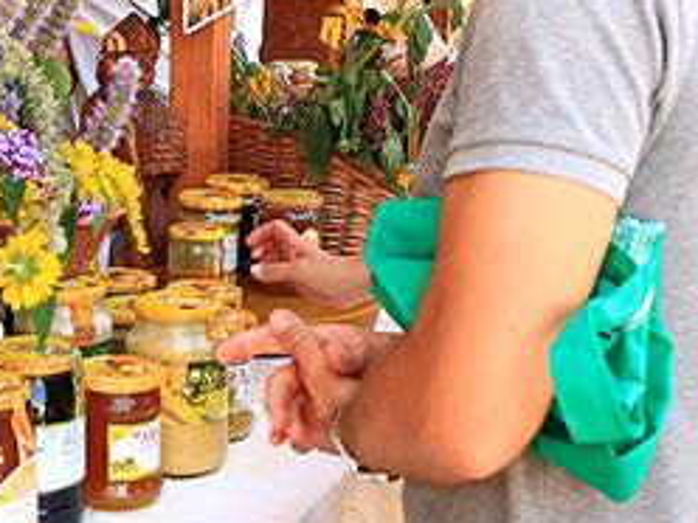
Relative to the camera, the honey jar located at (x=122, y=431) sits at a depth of 170.9 cm.
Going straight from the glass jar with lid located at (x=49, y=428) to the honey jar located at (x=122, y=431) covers 9.9 cm.
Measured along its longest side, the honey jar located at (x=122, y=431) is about 12.2 cm.
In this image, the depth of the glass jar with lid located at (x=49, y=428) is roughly 162.4 cm.
